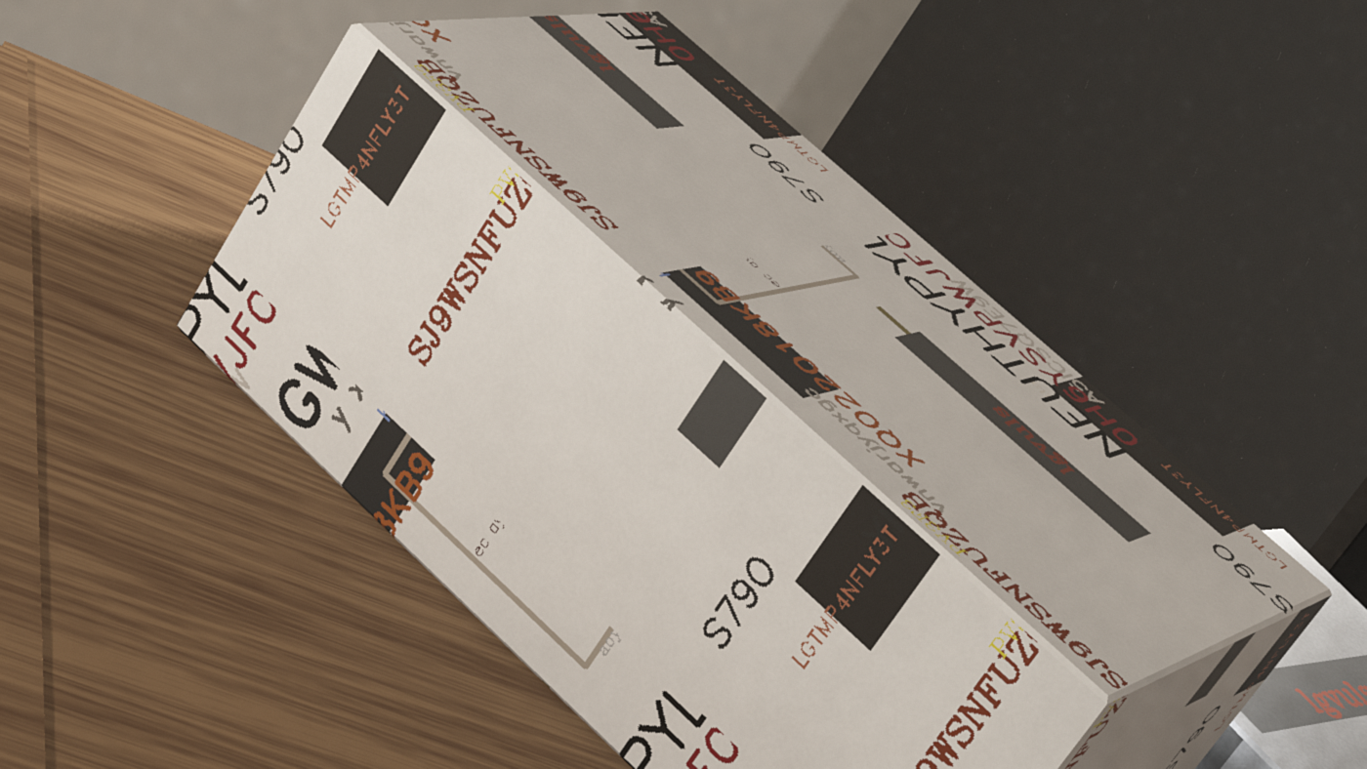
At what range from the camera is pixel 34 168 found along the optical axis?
58.0 centimetres

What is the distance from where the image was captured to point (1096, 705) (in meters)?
0.485

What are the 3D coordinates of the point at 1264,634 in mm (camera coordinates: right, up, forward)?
(92, -40, 541)

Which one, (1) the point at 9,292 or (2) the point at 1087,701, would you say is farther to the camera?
(1) the point at 9,292

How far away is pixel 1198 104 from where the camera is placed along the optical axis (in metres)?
2.373

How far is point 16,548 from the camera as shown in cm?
48.4

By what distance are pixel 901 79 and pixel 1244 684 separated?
194.1cm

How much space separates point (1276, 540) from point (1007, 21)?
179.2 cm

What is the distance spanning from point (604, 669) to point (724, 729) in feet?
0.073

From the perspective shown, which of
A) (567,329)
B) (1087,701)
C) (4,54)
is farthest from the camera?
(4,54)

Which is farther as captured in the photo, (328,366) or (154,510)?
(328,366)

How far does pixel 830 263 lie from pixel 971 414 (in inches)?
1.50

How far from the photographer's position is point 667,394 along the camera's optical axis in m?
0.515

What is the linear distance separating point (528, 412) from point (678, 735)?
0.055 metres

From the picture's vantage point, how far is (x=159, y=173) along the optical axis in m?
0.603

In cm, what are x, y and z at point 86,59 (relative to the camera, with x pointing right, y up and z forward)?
(-59.9, 32.6, 343.2)

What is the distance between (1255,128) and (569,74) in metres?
1.840

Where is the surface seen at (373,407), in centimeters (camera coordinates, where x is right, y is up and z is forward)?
(-4.9, -0.4, 54.2)

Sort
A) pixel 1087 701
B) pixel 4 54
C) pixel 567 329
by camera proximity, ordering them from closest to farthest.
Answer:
pixel 1087 701
pixel 567 329
pixel 4 54

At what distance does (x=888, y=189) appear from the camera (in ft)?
8.191

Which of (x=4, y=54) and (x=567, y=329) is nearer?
(x=567, y=329)

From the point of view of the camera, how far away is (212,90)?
341.8 centimetres

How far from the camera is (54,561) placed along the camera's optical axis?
48.7cm
